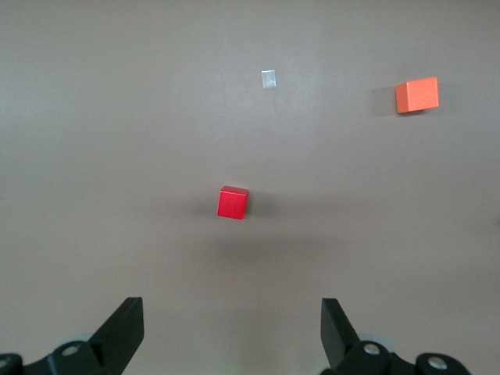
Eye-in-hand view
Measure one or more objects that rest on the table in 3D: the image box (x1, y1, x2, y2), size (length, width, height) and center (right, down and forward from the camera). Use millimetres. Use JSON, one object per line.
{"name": "orange block", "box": [395, 77, 439, 113], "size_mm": [60, 51, 40], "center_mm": [285, -159, 523]}
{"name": "red cube", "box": [217, 186, 249, 220], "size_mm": [54, 50, 50], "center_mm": [-30, 25, 568]}

